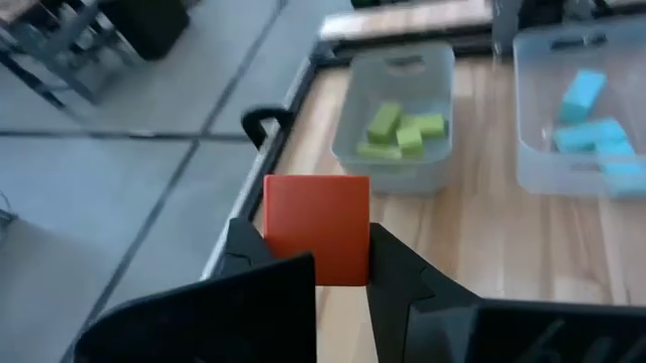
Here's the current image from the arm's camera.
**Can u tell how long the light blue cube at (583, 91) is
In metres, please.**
approximately 0.069 m

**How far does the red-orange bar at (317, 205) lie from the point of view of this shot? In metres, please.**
approximately 0.093 m

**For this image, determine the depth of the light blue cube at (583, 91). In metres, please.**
approximately 0.377 m

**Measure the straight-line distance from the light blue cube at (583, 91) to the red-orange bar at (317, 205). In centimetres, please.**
approximately 43.2 cm

